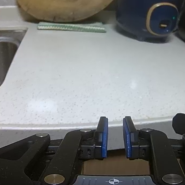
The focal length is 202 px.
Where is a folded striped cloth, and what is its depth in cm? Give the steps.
Pixel: (71, 27)
Edges: (37, 24), (105, 27)
Span in pixels = sqrt((105 - 37)**2 + (27 - 24)**2) = 68 px
Real span ~ 23.3 cm
Distance = focal length * real span / span in pixels = 202 * 23.3 / 68 = 69.2 cm
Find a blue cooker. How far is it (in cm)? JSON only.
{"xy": [148, 10], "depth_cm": 57.3}
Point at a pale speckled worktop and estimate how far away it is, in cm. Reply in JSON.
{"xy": [85, 78], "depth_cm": 38.8}
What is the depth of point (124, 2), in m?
0.61
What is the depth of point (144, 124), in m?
0.29
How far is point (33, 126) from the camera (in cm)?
25.2
